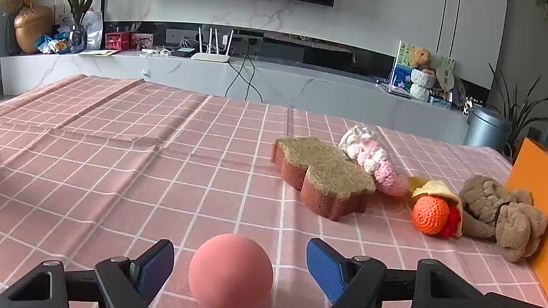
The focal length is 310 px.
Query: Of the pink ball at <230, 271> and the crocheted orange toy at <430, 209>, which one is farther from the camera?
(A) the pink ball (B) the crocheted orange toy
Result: B
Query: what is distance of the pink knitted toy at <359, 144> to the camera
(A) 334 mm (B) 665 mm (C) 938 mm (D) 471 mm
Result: A
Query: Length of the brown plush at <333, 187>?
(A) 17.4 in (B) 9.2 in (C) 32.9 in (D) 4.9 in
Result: D
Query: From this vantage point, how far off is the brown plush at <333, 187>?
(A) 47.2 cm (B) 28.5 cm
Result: B
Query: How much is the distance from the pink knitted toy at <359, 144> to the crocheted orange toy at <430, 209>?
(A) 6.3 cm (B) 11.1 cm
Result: B
